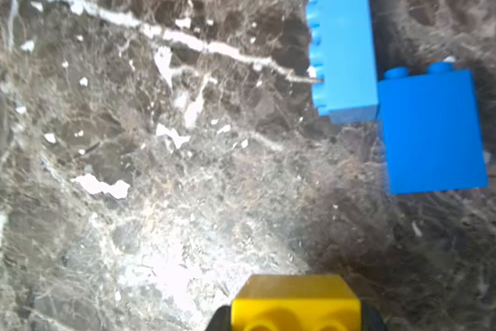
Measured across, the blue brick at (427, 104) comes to 3.3 centimeters.
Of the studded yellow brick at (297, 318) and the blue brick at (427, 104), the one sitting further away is the blue brick.
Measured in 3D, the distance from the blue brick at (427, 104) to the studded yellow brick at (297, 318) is 8.0 centimeters.
